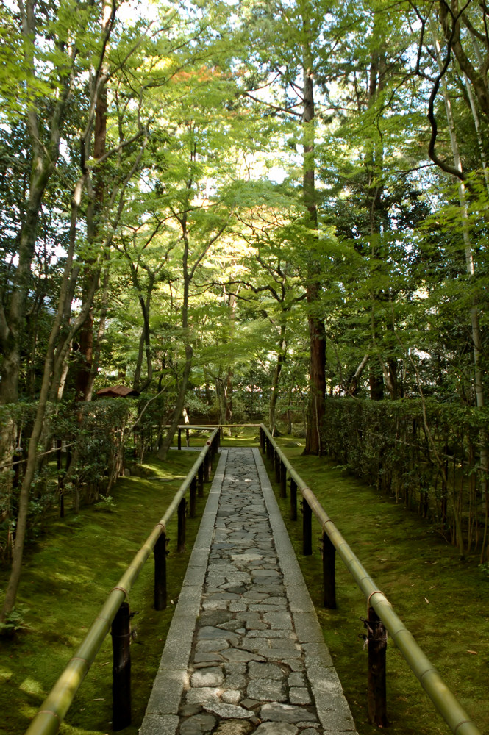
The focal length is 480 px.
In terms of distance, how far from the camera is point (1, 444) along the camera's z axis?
15.1 feet

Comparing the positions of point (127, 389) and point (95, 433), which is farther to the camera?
point (127, 389)

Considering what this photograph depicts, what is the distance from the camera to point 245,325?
19.7 m

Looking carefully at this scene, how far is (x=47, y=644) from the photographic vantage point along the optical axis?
11.5ft

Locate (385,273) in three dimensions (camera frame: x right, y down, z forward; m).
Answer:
(2.45, -1.63, 8.36)

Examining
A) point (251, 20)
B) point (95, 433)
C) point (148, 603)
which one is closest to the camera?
point (148, 603)

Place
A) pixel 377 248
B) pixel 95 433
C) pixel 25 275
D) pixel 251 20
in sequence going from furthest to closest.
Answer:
pixel 251 20
pixel 377 248
pixel 95 433
pixel 25 275

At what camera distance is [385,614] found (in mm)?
2455

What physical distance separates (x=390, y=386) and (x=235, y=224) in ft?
23.1

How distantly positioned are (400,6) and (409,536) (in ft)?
24.1

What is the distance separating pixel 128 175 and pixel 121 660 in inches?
242

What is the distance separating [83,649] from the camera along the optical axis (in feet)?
7.07

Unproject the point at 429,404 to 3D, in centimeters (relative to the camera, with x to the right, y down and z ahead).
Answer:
(218, 44, 568)

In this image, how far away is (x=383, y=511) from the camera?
7.19m

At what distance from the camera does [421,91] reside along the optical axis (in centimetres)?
1180

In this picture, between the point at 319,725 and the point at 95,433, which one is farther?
the point at 95,433

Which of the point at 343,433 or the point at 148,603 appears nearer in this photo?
the point at 148,603

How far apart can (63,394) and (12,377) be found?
3382 mm

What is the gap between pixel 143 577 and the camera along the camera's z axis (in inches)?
205

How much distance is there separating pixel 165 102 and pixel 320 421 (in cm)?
862

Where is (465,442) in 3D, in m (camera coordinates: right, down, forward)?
(2.35, 0.80, 5.12)

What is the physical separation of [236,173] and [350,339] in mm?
5780

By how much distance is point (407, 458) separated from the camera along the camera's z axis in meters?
6.70
